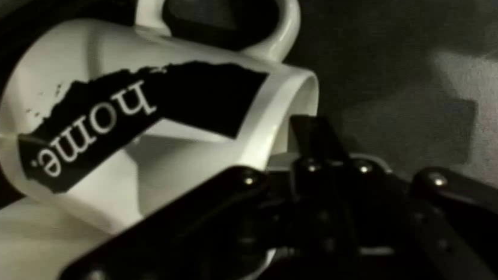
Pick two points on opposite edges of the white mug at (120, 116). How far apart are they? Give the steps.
Actual span ≈ 13.5 cm
Edges: (5, 173), (297, 30)
Apparent span = √((297 - 5)² + (173 - 30)²) = 325 px
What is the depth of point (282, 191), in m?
0.12
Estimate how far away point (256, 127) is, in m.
0.14
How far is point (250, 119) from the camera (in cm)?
14.4
